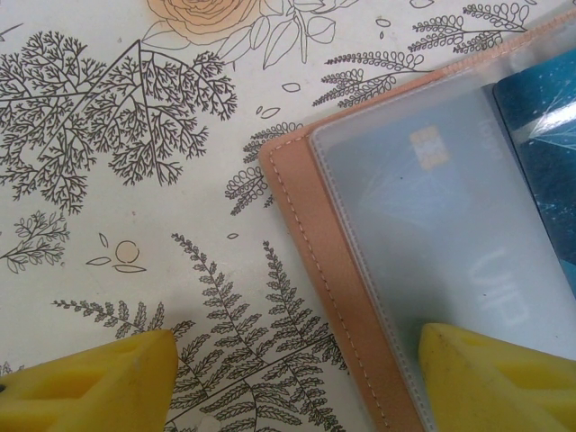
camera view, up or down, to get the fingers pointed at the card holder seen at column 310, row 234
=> up
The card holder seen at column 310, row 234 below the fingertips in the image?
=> no
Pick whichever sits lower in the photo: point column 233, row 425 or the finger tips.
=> point column 233, row 425
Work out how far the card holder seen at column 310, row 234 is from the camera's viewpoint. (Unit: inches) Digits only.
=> 3.9
